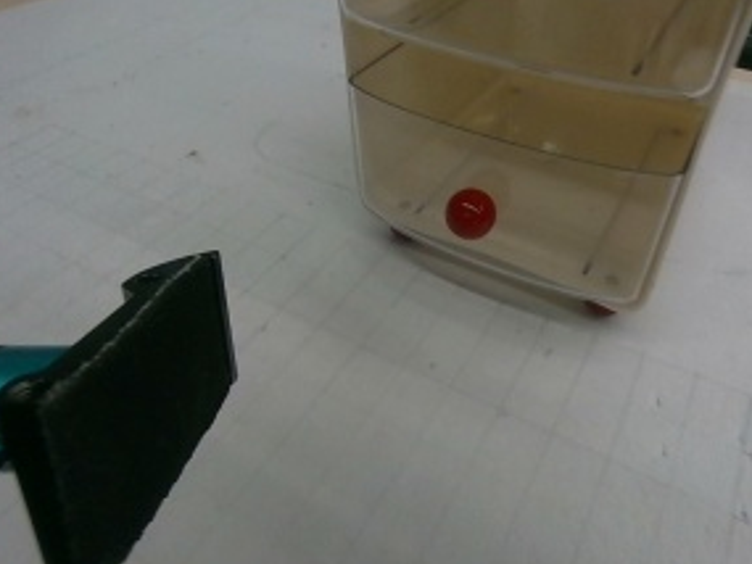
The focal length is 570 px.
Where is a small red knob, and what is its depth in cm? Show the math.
Pixel: (470, 214)
Endpoints: (470, 188), (470, 238)
Apparent size = 238 - 188 = 50 px
True size ≈ 1.7 cm
Distance = focal length × true size / apparent size = 570 × 1.7 / 50 = 19.4 cm
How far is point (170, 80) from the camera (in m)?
0.380
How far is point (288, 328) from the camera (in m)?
0.226
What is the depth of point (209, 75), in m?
0.387
